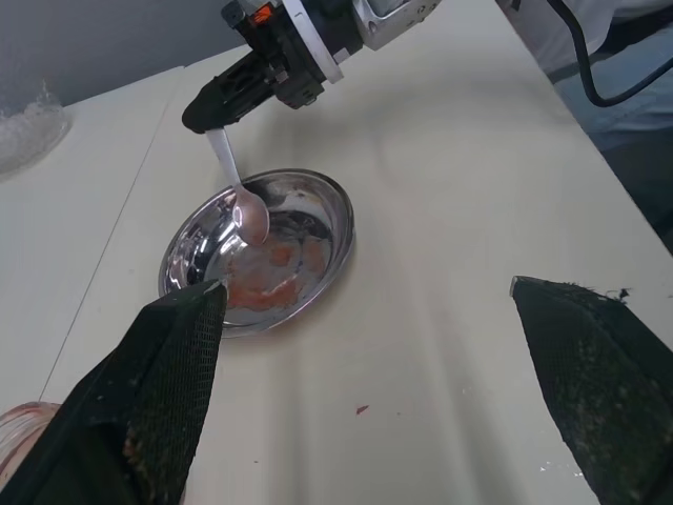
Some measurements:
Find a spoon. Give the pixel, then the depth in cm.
(241, 188), 31.0 cm
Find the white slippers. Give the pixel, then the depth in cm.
Not found
